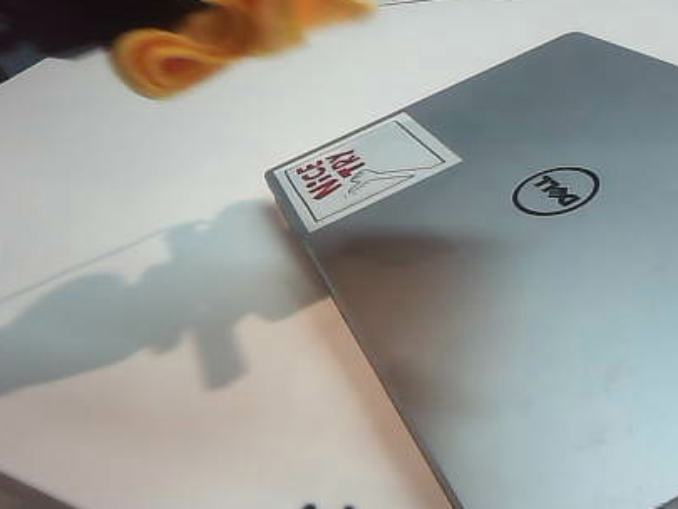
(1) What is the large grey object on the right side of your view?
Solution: It is a closed Dell laptop.
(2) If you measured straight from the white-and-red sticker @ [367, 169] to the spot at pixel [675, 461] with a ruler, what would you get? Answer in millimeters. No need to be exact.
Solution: 254 mm
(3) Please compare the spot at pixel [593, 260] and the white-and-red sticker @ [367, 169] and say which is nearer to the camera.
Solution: The spot at pixel [593, 260]
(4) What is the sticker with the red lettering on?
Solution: The sticker is on the lid of the grey laptop, near one corner.
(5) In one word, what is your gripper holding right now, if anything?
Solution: Nothing
